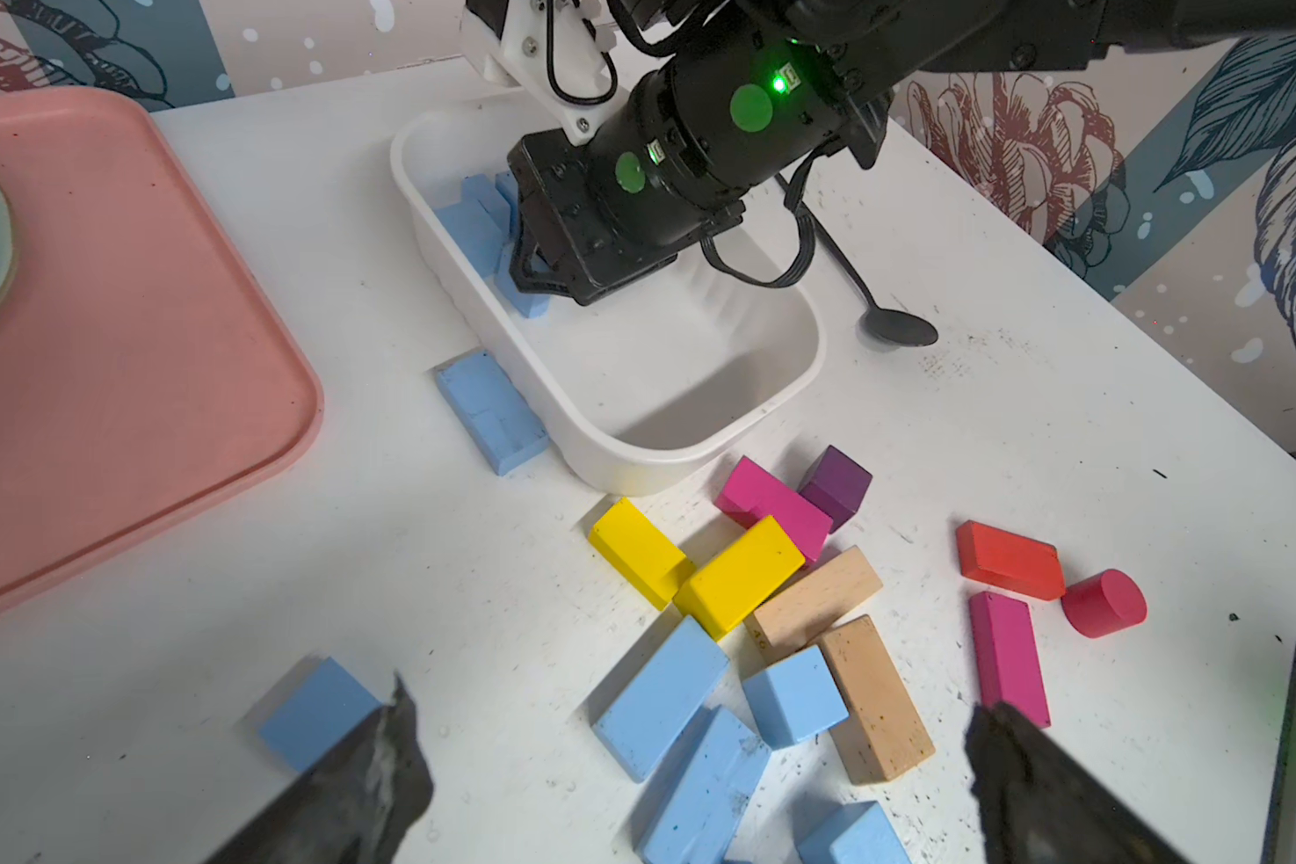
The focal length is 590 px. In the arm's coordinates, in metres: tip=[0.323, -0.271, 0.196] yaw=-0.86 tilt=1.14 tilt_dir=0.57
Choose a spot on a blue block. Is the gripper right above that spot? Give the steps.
Blue block: at (314, 709)
Where the gripper would land: (562, 818)
Gap right in the image: about -0.095 m
Gap up in the image: about 0.029 m
Image right, in the arm's axes = (cos(yaw), sin(yaw)) = (cos(-0.86), sin(-0.86)) = (0.652, -0.758)
Image up, in the arm's axes = (-sin(yaw), cos(yaw)) = (0.758, 0.652)
Move = gap right * image right + gap up * image up = -0.095 * (0.652, -0.758) + 0.029 * (0.758, 0.652) = (-0.040, 0.091) m
Goal = tip + move = (0.323, -0.271) + (-0.040, 0.091) = (0.283, -0.180) m
Length of the move = sqrt((-0.040)^2 + 0.091^2) = 0.099 m
Lined up (within 0.02 m)? 0.099 >= 0.02, so no
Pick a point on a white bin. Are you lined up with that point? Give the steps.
White bin: at (672, 461)
Where the gripper would land: (562, 818)
Gap right in the image: about 0.026 m
Gap up in the image: about 0.118 m
Image right, in the arm's axes = (cos(yaw), sin(yaw)) = (cos(-0.86), sin(-0.86)) = (0.652, -0.758)
Image up, in the arm's axes = (-sin(yaw), cos(yaw)) = (0.758, 0.652)
Move = gap right * image right + gap up * image up = 0.026 * (0.652, -0.758) + 0.118 * (0.758, 0.652) = (0.106, 0.057) m
Goal = tip + move = (0.323, -0.271) + (0.106, 0.057) = (0.429, -0.214) m
Length of the move = sqrt(0.106^2 + 0.057^2) = 0.120 m
Lined up (within 0.02 m)? 0.120 >= 0.02, so no
